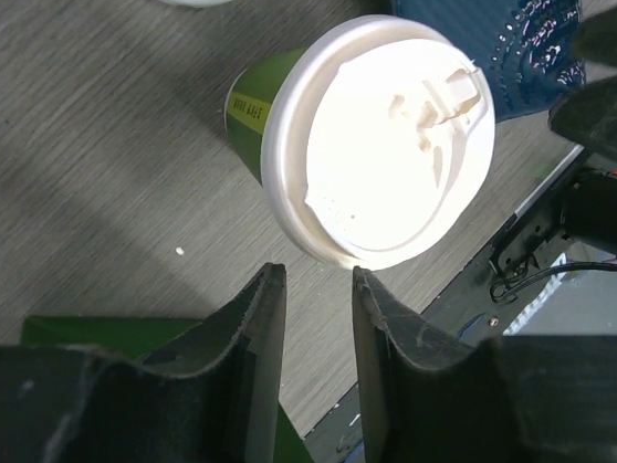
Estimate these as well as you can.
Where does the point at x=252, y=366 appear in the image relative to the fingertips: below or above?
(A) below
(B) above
A
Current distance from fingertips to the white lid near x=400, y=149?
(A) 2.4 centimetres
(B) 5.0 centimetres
B
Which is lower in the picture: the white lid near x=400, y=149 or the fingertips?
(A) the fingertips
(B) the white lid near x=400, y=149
A
